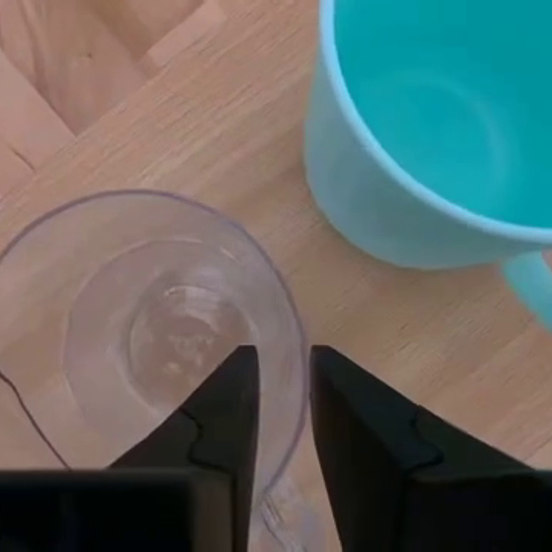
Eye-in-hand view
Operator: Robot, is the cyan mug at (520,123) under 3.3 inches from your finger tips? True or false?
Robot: False.
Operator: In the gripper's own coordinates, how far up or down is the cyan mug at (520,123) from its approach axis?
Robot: Up: 1.8 inches.
